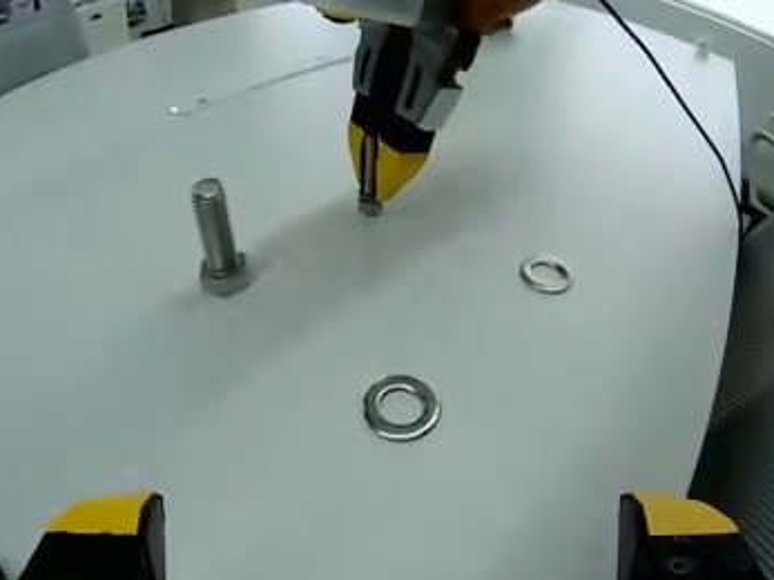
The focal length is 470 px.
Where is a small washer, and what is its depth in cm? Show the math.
Pixel: (400, 384)
Edges: (364, 408), (440, 408)
Size in the image = 440 − 364 = 76 px
Real size ≈ 3.6 cm
Depth = focal length × real size / size in the image = 470 × 3.6 / 76 = 22.3 cm
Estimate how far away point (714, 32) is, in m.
1.725
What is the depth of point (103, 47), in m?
1.711
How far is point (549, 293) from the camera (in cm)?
28.7
